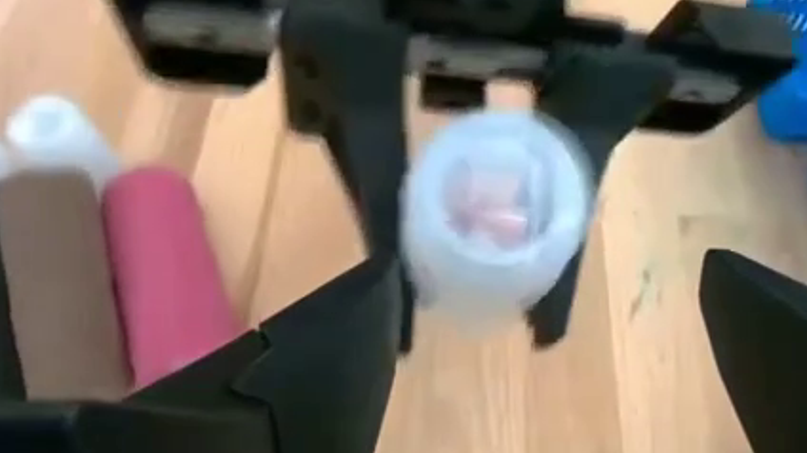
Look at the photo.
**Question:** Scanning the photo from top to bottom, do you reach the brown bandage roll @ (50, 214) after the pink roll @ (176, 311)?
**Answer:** no

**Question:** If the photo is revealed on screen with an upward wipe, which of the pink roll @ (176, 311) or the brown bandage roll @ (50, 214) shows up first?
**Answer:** the pink roll

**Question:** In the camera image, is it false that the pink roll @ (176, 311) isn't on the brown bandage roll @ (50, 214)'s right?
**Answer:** yes

